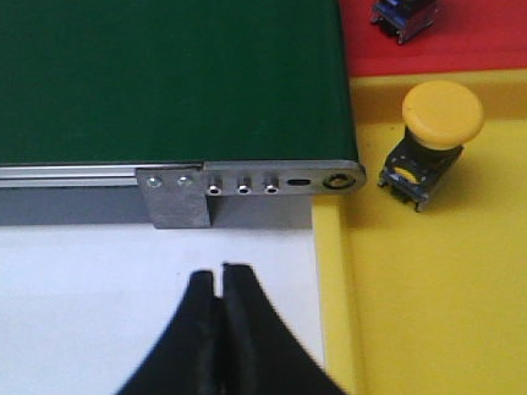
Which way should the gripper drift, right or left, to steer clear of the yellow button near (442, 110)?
left
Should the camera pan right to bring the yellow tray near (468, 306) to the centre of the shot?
yes
